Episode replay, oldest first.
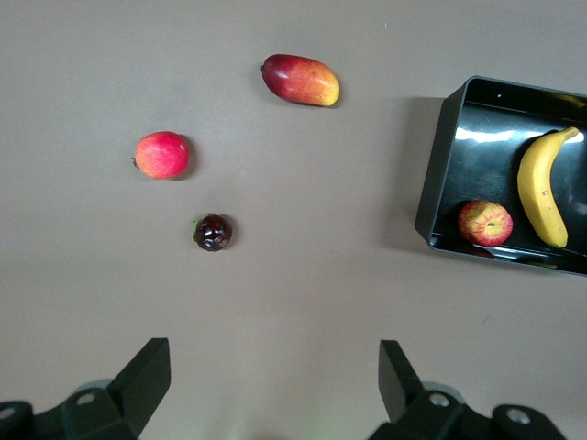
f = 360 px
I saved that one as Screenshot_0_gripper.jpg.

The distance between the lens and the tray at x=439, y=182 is 514 mm.
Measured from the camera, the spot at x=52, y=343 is 664 mm away.
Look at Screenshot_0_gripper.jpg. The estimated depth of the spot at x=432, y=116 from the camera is 573 mm.
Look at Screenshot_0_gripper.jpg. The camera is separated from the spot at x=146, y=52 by 566 mm.
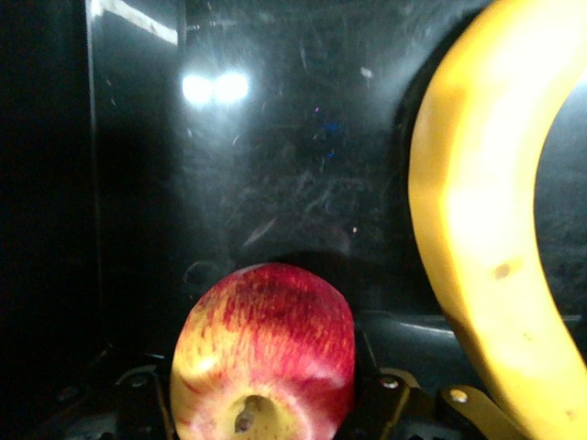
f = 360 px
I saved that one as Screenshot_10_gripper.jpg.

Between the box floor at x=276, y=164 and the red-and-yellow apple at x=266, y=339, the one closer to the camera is the red-and-yellow apple.
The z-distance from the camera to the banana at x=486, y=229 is 111 mm.
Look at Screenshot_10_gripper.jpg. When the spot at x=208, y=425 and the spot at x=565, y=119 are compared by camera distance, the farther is the spot at x=565, y=119.
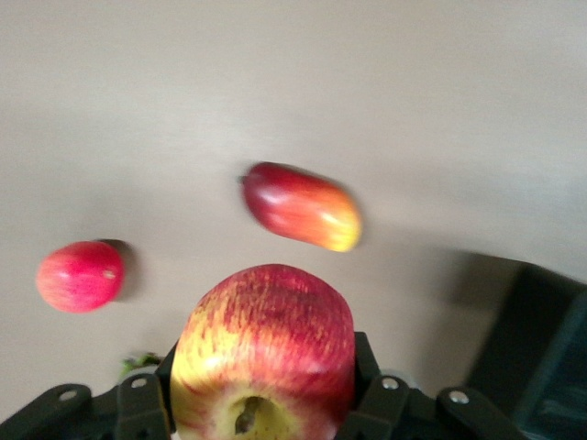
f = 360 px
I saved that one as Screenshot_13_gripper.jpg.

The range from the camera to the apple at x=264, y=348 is 108 mm.
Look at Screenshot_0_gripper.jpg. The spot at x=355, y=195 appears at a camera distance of 599 mm.
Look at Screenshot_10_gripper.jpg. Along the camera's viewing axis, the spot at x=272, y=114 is 149 mm out.
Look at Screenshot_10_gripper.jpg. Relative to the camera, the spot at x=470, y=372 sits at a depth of 171 mm.
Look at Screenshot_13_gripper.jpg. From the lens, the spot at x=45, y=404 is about 99 mm away.
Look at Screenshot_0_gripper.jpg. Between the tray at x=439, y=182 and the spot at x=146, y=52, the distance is 500 mm.
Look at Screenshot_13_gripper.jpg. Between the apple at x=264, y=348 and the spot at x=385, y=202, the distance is 276 mm.
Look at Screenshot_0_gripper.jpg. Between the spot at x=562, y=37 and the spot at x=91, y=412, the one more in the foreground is the spot at x=91, y=412.
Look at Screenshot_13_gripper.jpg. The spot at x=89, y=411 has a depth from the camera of 105 mm.
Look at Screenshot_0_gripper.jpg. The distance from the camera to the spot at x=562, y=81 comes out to 559 mm.
